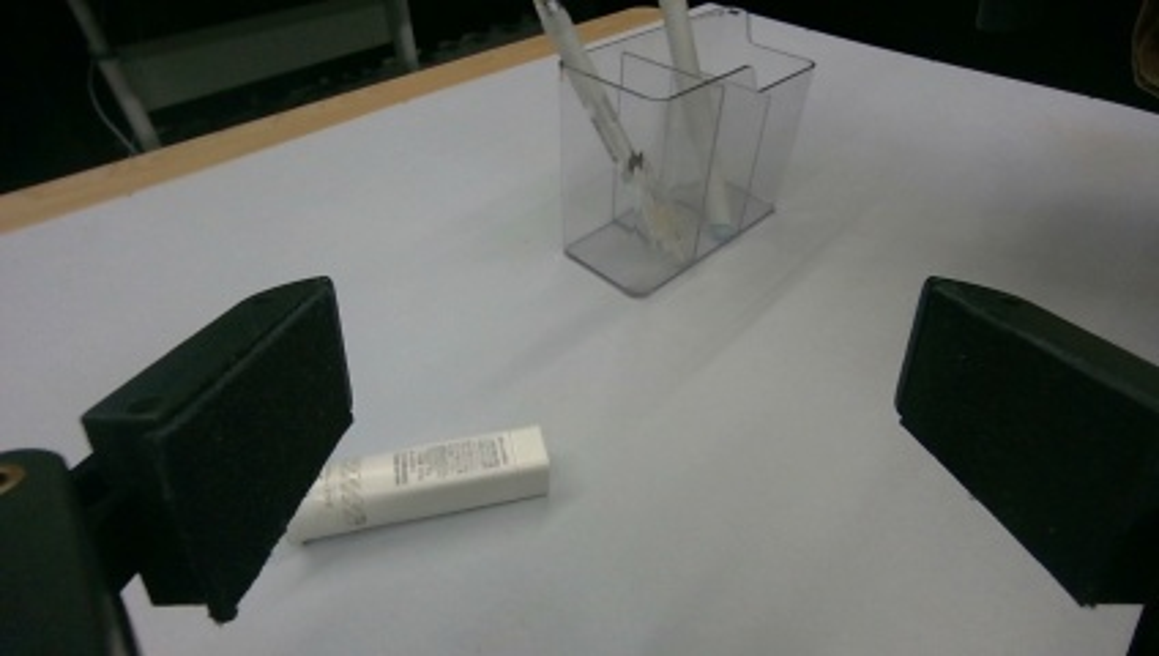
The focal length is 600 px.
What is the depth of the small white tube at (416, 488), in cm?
20.3
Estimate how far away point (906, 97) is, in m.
0.486
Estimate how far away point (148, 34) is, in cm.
140.4
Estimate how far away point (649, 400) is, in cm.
25.1
